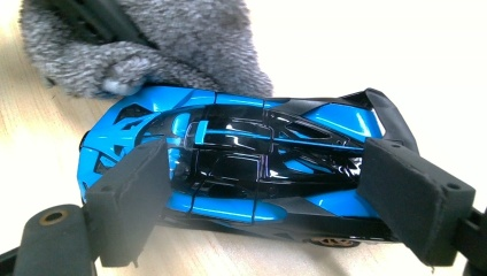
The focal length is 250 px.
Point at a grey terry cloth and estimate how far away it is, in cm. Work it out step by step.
Position in the image: (203, 59)
Opposite edges: (25, 48), (254, 48)
Span in the image = 254 - 25 = 229 px
True span ≈ 10.8 cm
Depth = focal length · true span / span in the image = 250 · 10.8 / 229 = 11.8 cm
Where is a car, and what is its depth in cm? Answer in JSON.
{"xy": [264, 153], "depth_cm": 9.6}
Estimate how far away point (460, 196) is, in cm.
5.5
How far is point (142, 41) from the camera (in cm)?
11.5
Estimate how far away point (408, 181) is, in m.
0.066
